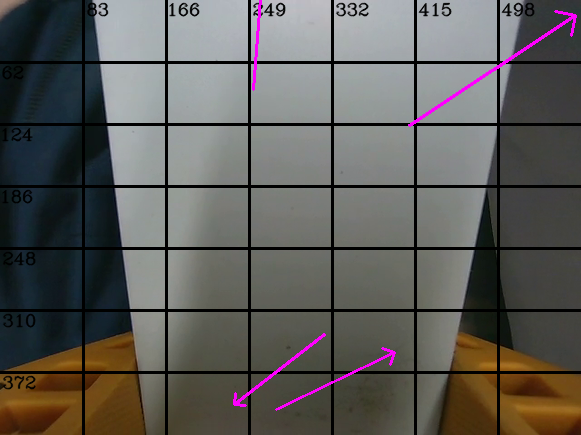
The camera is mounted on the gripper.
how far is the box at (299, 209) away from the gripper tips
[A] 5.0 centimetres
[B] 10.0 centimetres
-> A
